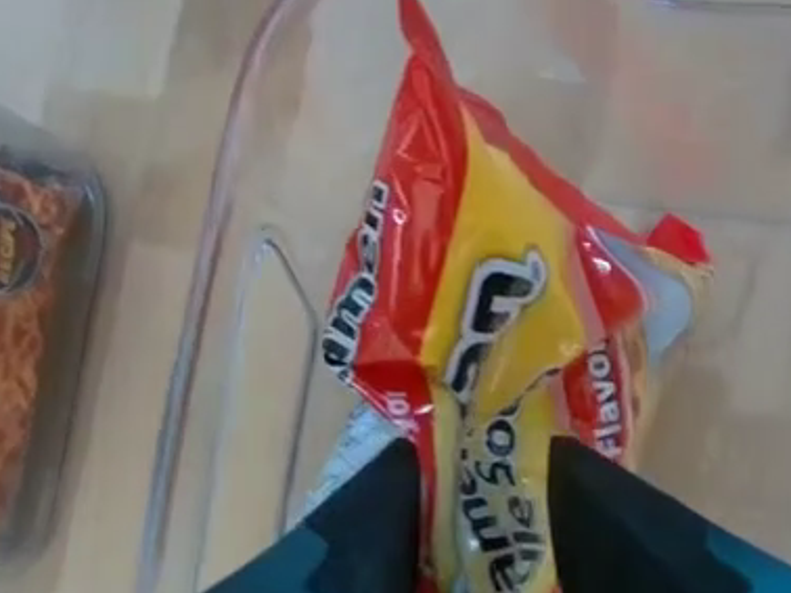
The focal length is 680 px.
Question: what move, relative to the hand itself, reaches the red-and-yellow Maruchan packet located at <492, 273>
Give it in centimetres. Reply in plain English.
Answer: To get to the red-and-yellow Maruchan packet located at <492, 273>: 0.1 cm right, 3.1 cm up and 0.2 cm forward.

